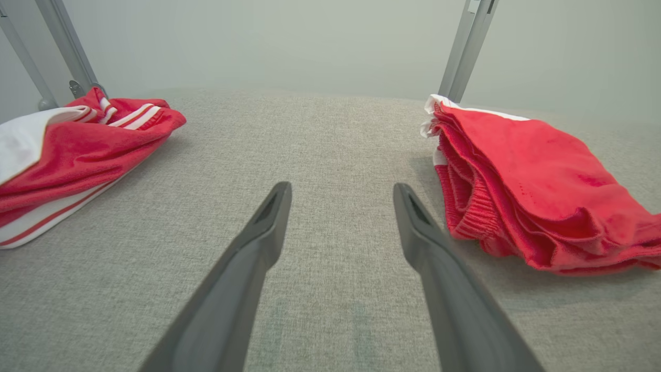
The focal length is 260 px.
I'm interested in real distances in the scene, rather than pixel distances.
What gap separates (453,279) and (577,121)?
478 mm

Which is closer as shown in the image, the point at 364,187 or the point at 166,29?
the point at 364,187

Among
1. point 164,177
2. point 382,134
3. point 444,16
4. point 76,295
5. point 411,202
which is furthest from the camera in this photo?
point 444,16

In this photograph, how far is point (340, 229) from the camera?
19.2cm

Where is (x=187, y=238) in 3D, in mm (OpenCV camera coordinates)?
(-101, 37, 181)

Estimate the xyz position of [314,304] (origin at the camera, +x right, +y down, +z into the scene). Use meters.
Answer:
(-0.009, 0.070, 0.155)

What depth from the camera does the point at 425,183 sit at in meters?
0.231

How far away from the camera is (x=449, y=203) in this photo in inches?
7.91

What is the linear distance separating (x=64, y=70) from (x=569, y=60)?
1.337 meters

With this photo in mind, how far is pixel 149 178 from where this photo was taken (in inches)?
8.79

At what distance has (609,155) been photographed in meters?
0.294

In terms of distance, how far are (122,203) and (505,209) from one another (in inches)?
10.82

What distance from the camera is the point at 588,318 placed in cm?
15.3

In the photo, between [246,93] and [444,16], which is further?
[444,16]

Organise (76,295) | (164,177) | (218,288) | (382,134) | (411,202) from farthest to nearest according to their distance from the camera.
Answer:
(382,134) → (164,177) → (76,295) → (411,202) → (218,288)

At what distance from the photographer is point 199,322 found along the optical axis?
56mm

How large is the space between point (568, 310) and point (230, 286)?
0.206m

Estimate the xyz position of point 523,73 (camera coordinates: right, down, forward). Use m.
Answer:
(0.501, -0.293, 0.636)

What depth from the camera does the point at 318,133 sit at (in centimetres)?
28.6

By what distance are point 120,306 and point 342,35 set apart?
64.3 cm

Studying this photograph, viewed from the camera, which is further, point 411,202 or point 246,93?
point 246,93

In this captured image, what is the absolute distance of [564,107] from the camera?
682 millimetres

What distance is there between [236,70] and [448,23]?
53.7cm
